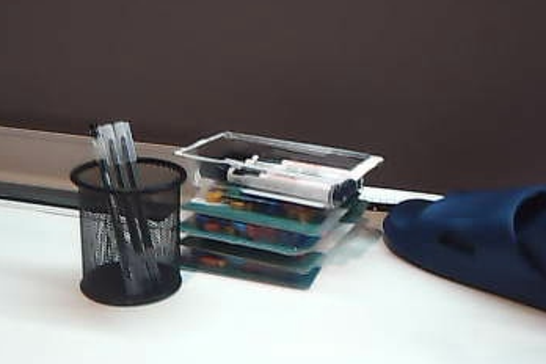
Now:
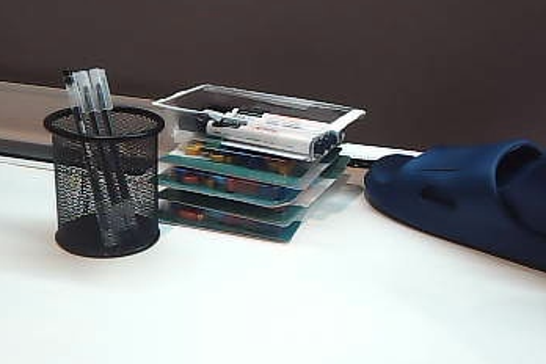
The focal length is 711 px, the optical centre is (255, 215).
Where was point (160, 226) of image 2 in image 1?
[182, 274]
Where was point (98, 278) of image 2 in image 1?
[122, 326]
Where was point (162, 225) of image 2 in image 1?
[184, 272]
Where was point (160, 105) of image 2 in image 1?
[182, 155]
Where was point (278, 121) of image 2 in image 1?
[297, 168]
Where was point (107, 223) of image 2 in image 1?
[130, 271]
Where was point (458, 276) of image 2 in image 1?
[478, 324]
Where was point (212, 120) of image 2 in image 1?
[233, 168]
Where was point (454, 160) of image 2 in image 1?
[472, 206]
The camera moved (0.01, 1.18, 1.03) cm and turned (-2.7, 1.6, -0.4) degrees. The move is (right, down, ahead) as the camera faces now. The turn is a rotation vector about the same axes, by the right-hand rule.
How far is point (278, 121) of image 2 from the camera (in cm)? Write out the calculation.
Match in image 1: (297, 168)
Lens distortion: small
Without the rotation = (297, 168) rotated by (2.7, -1.6, 0.4) degrees = (278, 135)
Disparity in y = 135 - 121 = 14 px
Pixels from centre = 135 - 215 = -80 px
Depth = (focal length · move down - pixels from centre · move ahead) / disparity = (711 · 1.18 - (-80) · 1.03) / 14 = (838.98 - (-82.4)) / 14 = 921.38 / 14 = 65.8 cm
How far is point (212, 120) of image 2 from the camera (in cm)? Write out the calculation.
Match in image 1: (233, 168)
Lens distortion: small
Without the rotation = (233, 168) rotated by (2.7, -1.6, 0.4) degrees = (213, 134)
Disparity in y = 134 - 120 = 14 px
Pixels from centre = 134 - 215 = -81 px
Depth = (focal length · move down - pixels from centre · move ahead) / disparity = (711 · 1.18 - (-81) · 1.03) / 14 = (838.98 - (-83.43)) / 14 = 922.41 / 14 = 65.9 cm
